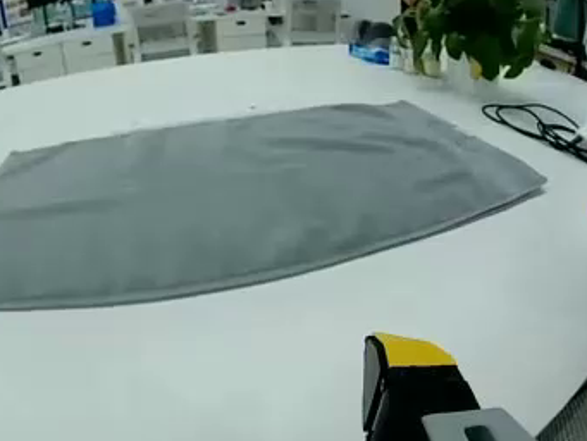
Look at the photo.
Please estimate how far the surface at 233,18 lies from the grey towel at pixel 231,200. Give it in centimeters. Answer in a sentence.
That's roughly 261.2 centimetres.
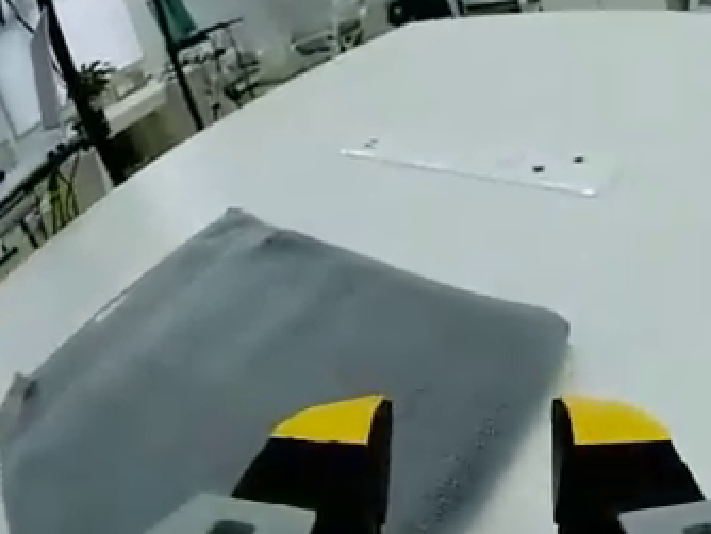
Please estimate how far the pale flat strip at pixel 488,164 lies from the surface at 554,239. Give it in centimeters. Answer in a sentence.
That's roughly 12.0 centimetres.
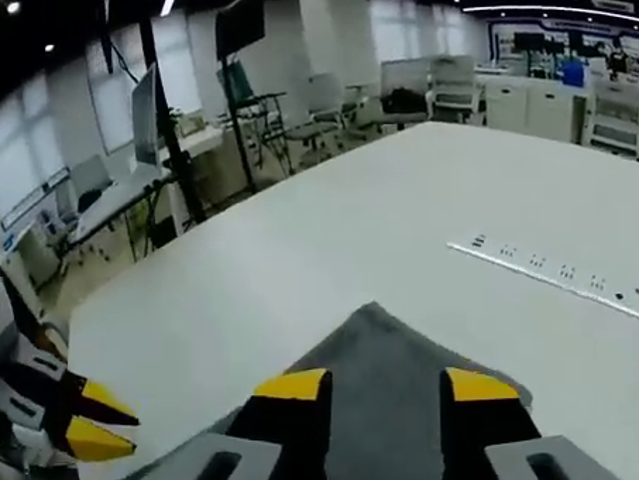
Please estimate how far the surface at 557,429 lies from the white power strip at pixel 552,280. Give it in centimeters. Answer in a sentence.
That's roughly 18.2 centimetres.
